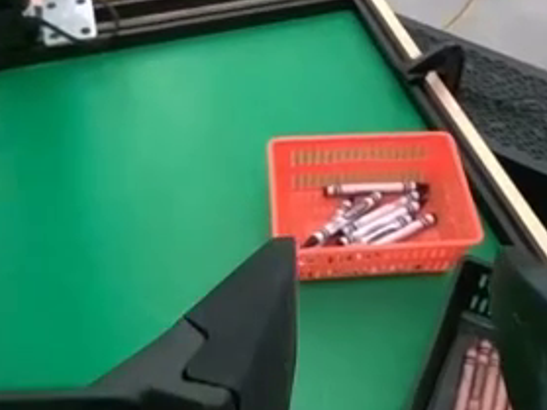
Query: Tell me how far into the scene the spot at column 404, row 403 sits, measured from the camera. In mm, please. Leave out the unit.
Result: 448
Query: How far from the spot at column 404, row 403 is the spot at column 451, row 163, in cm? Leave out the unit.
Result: 19.0
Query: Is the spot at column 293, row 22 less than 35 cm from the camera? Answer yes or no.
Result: No.
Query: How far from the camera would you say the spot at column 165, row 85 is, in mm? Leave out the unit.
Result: 637
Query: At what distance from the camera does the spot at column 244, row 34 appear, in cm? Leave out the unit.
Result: 68.7
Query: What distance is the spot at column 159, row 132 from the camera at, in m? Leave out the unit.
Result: 0.600
